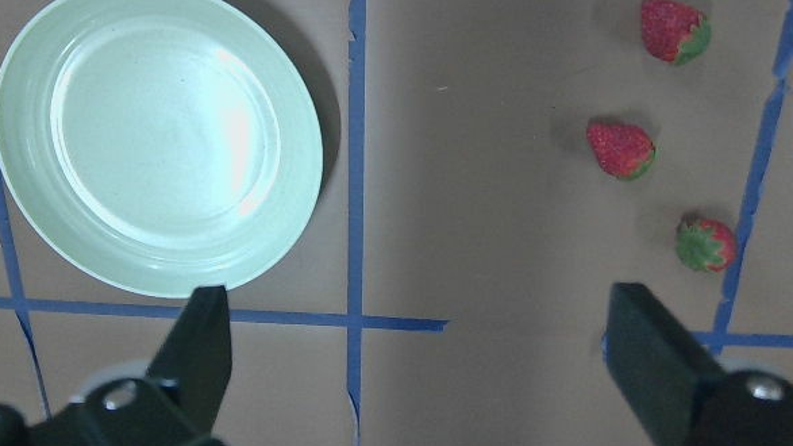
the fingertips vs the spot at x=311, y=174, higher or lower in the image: lower
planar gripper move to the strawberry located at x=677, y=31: right 14 cm and up 6 cm
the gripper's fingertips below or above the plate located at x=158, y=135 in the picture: below
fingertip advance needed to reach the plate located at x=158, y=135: 23 cm
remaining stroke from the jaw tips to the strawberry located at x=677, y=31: 18 cm
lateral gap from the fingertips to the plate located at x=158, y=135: left 15 cm
